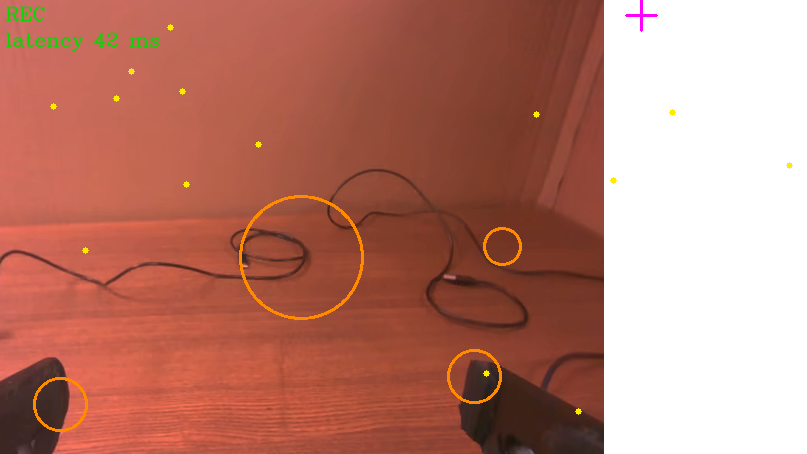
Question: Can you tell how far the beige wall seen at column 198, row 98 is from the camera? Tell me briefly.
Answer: Close to 55.9 cm.

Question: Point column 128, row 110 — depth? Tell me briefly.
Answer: Approximately 54.8 cm.

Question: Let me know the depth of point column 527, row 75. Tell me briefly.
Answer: 63.5 cm, roughly.

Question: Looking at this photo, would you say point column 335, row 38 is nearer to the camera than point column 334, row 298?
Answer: No

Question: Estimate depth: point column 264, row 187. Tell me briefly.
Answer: Roughly 63.3 cm.

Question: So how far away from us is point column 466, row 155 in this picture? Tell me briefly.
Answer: 67.3 cm from the camera.

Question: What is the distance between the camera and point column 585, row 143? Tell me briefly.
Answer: Estimated at 64.9 cm.

